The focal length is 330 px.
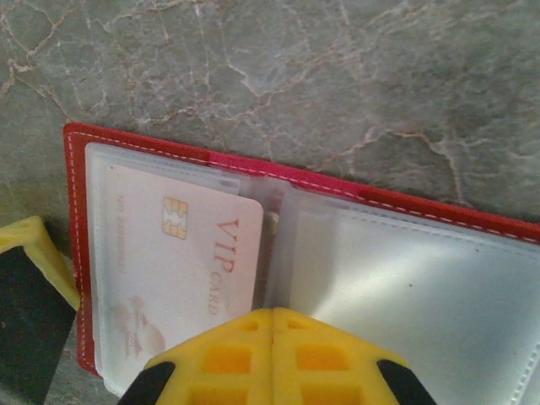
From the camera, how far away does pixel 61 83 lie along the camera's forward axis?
0.116m

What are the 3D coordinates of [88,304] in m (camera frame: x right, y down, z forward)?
(-0.075, 0.042, 0.132)

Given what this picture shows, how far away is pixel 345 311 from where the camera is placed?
3.42 inches

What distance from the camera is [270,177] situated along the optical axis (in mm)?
87

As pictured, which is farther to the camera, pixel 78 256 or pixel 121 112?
pixel 78 256

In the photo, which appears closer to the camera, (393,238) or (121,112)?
(393,238)

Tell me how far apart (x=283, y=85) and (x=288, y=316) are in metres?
0.058

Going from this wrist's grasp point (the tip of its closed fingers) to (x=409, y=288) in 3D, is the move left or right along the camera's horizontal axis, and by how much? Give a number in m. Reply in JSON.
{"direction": "right", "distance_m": 0.032}

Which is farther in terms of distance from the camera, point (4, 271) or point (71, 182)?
point (71, 182)

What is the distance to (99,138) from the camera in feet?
0.364

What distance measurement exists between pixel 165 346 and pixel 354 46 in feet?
0.368

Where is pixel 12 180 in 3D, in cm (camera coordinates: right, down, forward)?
(-11.4, -0.8, 14.2)

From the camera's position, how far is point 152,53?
3.82 inches

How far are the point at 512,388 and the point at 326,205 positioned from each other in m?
0.059

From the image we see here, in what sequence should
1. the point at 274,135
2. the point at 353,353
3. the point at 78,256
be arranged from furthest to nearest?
1. the point at 78,256
2. the point at 274,135
3. the point at 353,353

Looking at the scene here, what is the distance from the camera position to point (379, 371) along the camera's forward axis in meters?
0.060

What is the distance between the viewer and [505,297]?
0.070 m

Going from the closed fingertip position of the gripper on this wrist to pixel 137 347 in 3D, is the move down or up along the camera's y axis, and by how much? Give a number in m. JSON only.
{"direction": "down", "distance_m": 0.021}

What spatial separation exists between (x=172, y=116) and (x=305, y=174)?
0.045 metres

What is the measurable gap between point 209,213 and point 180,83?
0.039 m

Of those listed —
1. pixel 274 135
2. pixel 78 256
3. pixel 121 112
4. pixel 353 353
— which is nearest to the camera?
pixel 353 353

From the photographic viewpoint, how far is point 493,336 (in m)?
0.073

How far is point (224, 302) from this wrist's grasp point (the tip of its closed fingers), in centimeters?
1.8

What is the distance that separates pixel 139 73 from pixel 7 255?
6.9 cm

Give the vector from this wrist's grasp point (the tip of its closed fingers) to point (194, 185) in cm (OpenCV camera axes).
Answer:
(-2.3, -3.9, 0.3)

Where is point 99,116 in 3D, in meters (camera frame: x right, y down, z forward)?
(-0.059, -0.029, 0.112)

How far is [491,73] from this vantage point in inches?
2.55
